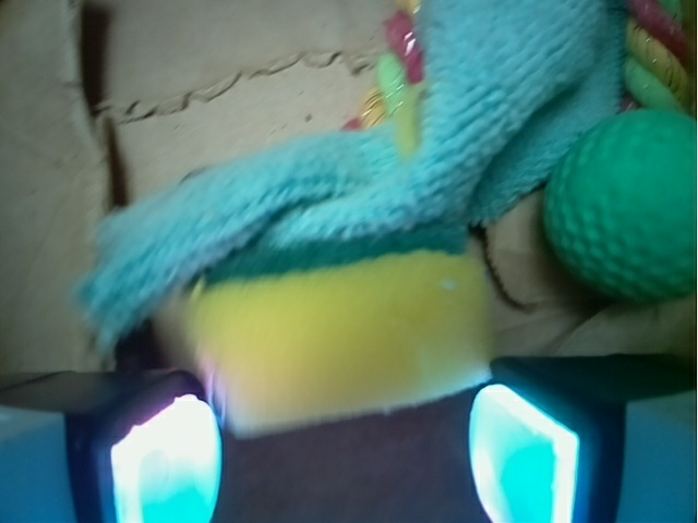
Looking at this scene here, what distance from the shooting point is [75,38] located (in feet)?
0.315

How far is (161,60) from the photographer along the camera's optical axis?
0.106 meters

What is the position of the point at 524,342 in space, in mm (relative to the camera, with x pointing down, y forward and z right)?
(20, 93, 51)

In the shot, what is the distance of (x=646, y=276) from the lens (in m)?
0.063

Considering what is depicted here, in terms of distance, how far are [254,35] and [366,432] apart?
11.8cm

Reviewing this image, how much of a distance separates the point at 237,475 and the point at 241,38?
0.127 meters

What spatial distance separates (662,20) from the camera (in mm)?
70

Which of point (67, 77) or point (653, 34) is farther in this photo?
point (67, 77)

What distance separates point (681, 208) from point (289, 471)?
105mm

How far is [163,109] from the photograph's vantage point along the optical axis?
105mm

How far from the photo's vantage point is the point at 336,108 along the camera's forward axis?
0.334 feet

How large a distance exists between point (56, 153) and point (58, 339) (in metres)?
0.057

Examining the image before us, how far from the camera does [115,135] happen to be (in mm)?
106

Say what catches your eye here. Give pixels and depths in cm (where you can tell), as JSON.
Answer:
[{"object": "green sponge", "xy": [338, 327]}, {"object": "green ball", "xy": [623, 207], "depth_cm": 6.1}, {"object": "teal cloth", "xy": [382, 175]}]

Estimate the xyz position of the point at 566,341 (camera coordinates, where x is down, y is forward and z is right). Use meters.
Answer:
(0.020, 0.092, 0.062)

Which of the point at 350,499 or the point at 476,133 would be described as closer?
the point at 476,133

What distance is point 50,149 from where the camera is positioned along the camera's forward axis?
0.105 m

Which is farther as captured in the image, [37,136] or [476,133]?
[37,136]
